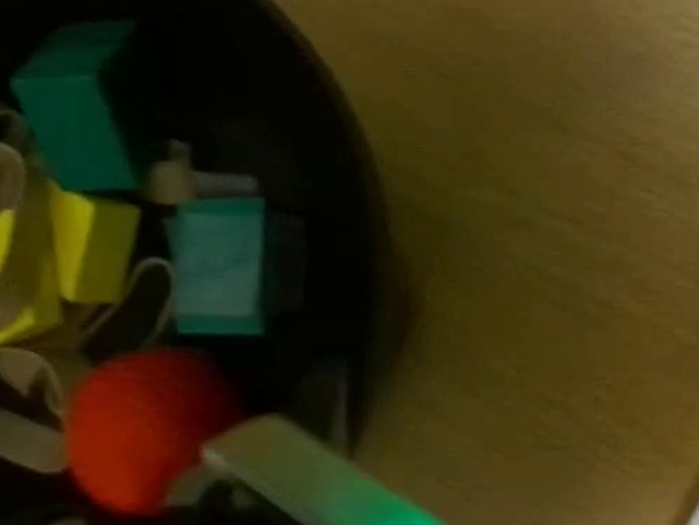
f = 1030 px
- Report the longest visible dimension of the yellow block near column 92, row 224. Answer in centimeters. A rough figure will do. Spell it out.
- Three centimetres.
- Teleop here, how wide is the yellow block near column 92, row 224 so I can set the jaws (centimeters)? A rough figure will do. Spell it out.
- Two centimetres.
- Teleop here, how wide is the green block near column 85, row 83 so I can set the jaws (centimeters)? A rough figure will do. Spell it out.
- Three centimetres.
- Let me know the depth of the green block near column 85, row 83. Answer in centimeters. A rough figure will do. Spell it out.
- Twenty-five centimetres.
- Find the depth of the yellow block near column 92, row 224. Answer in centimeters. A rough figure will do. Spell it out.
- Twenty-seven centimetres.
